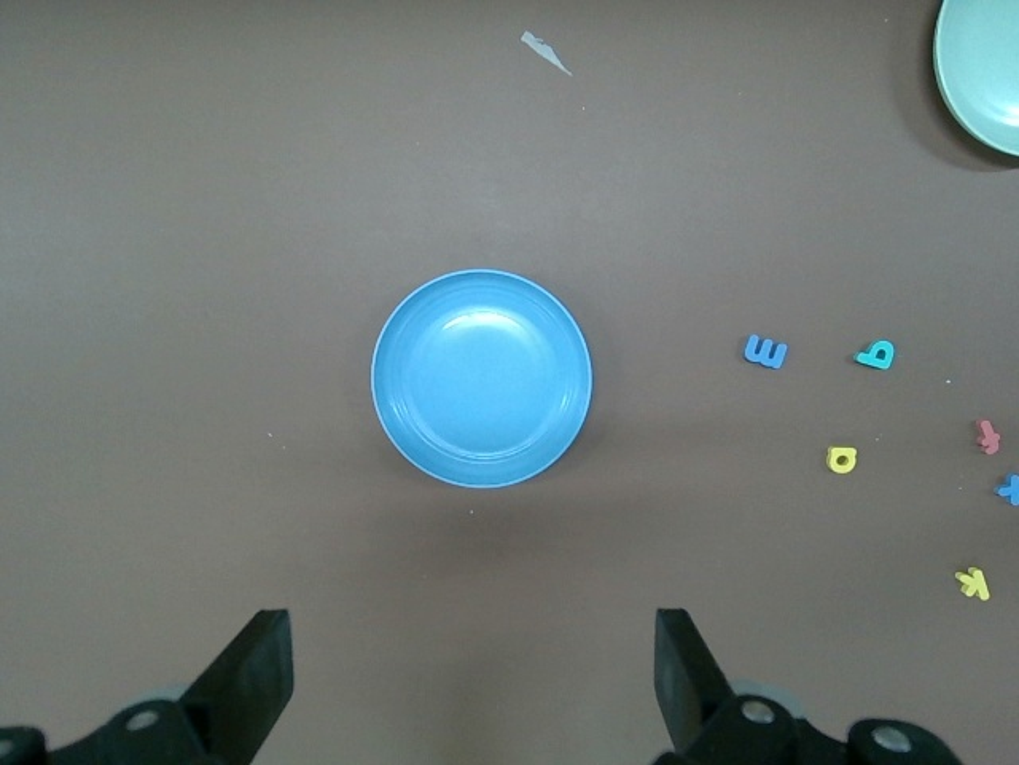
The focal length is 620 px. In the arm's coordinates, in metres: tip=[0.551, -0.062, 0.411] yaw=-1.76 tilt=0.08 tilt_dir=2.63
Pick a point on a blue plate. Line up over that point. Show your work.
Blue plate: pixel (483, 362)
Spot straight below the gripper: (515, 382)
Error right in the image ≈ -0.029 m
Error up in the image ≈ 0.018 m
Image right, in the arm's axes = (cos(yaw), sin(yaw)) = (cos(-1.76), sin(-1.76)) = (-0.188, -0.982)
Image up, in the arm's axes = (-sin(yaw), cos(yaw)) = (0.982, -0.188)
Move = error right × image right + error up × image up = -0.029 × (-0.188, -0.982) + 0.018 × (0.982, -0.188) = (0.023, 0.025) m
Goal = tip + move = (0.551, -0.062) + (0.023, 0.025) = (0.574, -0.037) m
Length of the move = √(0.023² + 0.025²) = 0.034 m
Lined up before the move (within 0.02 m)? 0.034 ≥ 0.02, so no
